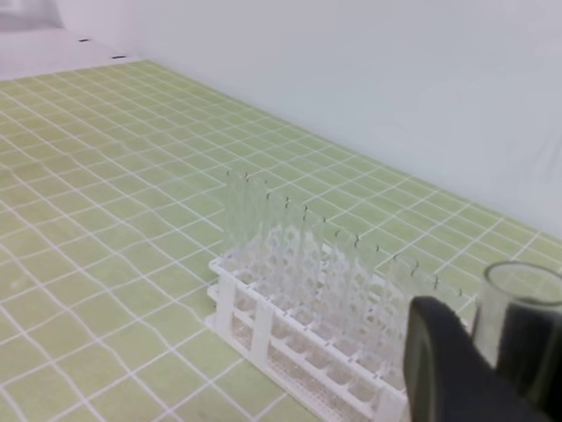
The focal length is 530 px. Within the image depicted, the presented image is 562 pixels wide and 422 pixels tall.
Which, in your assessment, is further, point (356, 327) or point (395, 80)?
point (395, 80)

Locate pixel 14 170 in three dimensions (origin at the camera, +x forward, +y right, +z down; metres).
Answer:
(0.658, -0.313, -0.067)

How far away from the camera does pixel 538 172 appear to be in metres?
0.70

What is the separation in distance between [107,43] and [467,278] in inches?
39.58

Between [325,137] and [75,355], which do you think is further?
[325,137]

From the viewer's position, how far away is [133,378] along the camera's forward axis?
1.329 feet

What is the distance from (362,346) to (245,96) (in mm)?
725

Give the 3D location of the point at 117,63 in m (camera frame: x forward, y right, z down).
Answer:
(1.103, -0.316, -0.332)

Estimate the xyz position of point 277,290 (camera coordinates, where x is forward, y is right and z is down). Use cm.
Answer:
(40.7, 0.4, 4.9)

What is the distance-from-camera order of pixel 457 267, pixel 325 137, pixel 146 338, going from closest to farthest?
pixel 146 338, pixel 457 267, pixel 325 137

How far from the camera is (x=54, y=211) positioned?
1.940 ft

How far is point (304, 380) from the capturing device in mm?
399

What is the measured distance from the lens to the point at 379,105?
2.693ft

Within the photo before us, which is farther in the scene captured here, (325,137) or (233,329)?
(325,137)

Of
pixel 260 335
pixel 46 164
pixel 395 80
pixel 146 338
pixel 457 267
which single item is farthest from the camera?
pixel 395 80

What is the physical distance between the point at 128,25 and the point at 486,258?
0.91 metres

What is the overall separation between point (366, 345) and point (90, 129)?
1.927 feet

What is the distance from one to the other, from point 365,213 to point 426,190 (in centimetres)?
13.8

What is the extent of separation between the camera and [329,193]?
722 mm

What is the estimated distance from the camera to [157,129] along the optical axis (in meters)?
0.83

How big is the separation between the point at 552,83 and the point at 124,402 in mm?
597

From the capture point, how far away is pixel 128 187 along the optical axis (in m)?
0.66

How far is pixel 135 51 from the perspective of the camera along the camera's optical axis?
46.75 inches
